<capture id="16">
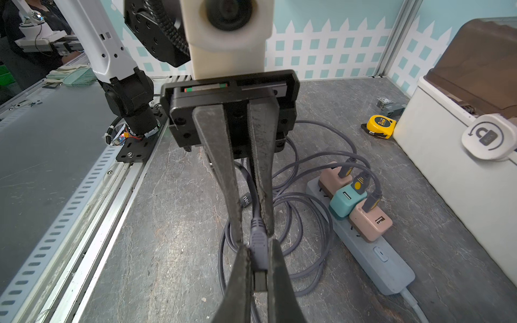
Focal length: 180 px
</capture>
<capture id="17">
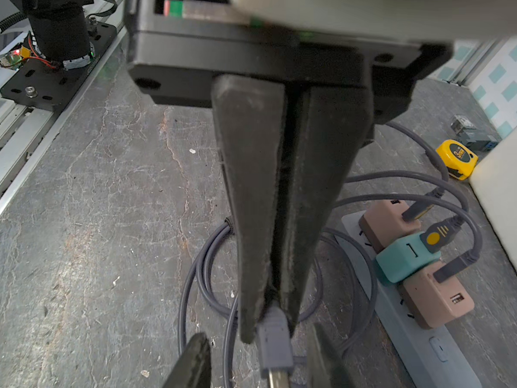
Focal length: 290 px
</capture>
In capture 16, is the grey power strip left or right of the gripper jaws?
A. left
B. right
B
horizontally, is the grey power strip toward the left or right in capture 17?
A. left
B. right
B
